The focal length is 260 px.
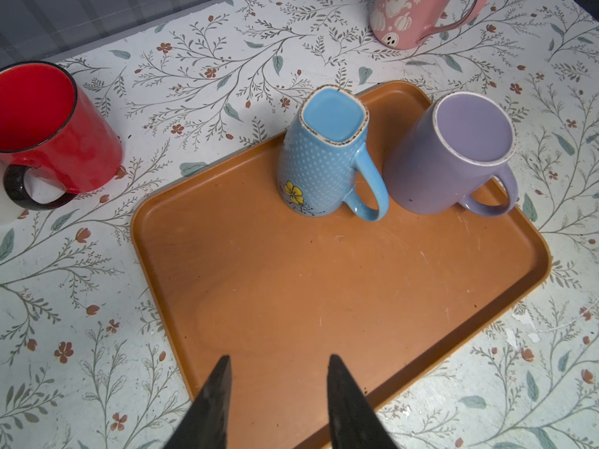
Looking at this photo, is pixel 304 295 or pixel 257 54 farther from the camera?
pixel 257 54

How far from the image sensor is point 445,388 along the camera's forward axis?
0.256 meters

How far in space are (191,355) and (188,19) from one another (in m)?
0.411

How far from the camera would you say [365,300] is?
26.8cm

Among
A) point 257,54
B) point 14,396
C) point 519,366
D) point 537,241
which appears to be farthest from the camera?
point 257,54

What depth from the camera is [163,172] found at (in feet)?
0.937

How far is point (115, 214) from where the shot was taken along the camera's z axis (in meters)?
0.265

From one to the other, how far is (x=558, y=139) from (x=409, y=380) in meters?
0.350

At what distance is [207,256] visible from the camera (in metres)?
0.261

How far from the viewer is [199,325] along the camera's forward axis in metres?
0.242

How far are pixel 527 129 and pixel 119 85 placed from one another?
0.528 metres

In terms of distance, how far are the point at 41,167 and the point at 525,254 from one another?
48.4 centimetres

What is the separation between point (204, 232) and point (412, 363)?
236 millimetres

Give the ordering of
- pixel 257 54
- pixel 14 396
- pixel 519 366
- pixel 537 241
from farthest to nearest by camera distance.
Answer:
pixel 257 54 → pixel 537 241 → pixel 519 366 → pixel 14 396

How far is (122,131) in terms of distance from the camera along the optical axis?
0.295m

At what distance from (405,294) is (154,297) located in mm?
246

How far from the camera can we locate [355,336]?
257 millimetres

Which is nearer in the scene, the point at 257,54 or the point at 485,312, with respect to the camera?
the point at 485,312

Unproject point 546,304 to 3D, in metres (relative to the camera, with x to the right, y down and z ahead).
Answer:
(0.255, 0.078, 0.292)

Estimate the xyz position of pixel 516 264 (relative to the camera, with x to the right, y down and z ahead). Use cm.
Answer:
(23.1, 4.0, 29.8)

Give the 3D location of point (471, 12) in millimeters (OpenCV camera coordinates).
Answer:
(184, -215, 295)

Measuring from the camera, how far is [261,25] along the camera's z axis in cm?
36.7

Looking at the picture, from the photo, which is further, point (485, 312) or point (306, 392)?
point (485, 312)
